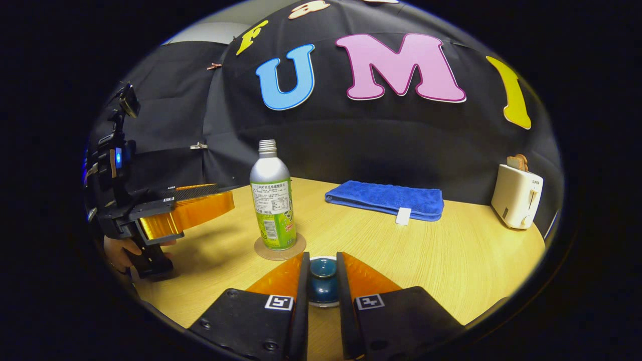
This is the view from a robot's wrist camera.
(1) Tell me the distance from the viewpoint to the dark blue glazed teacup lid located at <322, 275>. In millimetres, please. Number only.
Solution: 103
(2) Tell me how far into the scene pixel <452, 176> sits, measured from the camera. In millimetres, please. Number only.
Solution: 406
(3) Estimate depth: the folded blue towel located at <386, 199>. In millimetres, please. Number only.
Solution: 461
